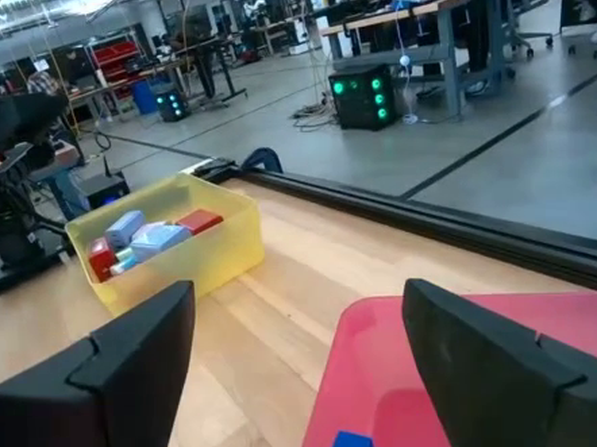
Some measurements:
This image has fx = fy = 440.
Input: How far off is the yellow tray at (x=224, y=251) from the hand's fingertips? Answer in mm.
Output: About 349 millimeters
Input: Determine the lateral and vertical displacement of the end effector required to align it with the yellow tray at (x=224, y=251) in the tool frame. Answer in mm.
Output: 50 millimeters left / 131 millimeters down
